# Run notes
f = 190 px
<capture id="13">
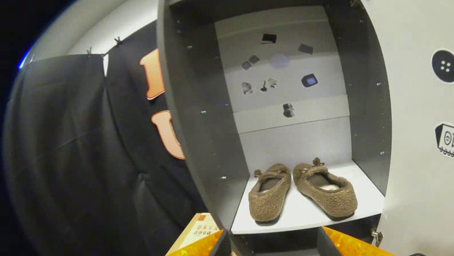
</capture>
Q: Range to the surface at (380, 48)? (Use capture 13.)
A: About 21.0 centimeters
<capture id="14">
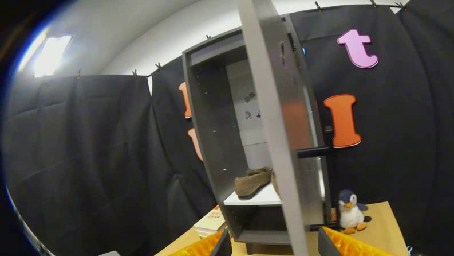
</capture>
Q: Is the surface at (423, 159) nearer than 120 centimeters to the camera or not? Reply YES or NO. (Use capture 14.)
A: YES
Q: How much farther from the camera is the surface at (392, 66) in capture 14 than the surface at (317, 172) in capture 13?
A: 21.8 centimeters
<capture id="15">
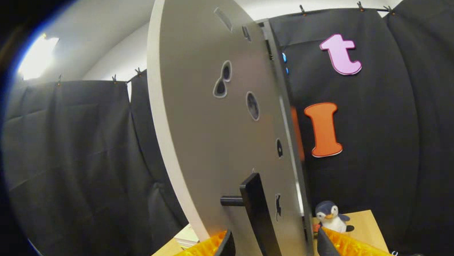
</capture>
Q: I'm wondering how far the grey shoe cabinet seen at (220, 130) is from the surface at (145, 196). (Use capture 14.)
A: About 84.4 centimeters
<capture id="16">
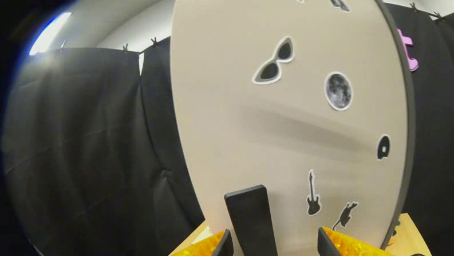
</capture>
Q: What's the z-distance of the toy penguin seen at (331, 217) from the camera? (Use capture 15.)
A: About 56.0 centimeters
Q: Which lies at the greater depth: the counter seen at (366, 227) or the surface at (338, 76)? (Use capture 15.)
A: The surface at (338, 76)
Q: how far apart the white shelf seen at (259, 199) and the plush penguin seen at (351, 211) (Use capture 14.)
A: About 40.4 centimeters
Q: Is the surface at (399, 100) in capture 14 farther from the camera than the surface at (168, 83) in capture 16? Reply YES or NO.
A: NO
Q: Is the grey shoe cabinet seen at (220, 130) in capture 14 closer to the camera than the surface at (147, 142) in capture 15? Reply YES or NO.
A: YES
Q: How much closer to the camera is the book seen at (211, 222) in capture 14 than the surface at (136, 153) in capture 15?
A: 43.3 centimeters
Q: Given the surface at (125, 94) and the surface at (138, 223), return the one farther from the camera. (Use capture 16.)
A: The surface at (125, 94)
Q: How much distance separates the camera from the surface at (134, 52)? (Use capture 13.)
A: About 87.4 centimeters
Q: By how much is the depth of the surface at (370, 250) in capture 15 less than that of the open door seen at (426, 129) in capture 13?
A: 6.4 centimeters
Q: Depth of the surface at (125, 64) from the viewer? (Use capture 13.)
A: About 90.1 centimeters
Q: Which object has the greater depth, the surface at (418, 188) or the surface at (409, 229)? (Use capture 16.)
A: The surface at (418, 188)
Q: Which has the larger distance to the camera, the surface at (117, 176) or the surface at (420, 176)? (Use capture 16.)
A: The surface at (117, 176)
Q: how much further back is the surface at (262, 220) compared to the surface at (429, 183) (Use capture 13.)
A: About 19.9 centimeters
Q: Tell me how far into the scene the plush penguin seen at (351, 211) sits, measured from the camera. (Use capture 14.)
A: About 55.0 centimeters
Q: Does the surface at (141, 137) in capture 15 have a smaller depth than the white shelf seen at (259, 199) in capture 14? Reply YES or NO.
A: NO
